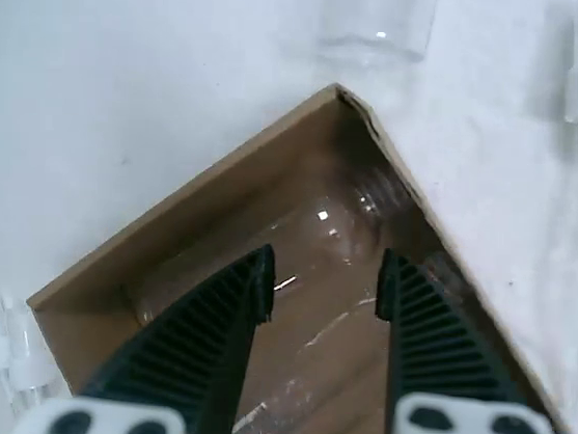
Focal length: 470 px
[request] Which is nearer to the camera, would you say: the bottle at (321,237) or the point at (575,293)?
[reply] The point at (575,293).
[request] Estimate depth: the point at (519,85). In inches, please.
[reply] 6.8 inches.
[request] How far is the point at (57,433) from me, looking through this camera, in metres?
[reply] 0.073 metres.
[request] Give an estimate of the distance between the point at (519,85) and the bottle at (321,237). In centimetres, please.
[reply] 9.8 centimetres.
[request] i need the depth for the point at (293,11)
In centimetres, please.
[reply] 20.6 centimetres.
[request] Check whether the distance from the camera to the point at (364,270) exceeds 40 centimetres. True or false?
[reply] False.
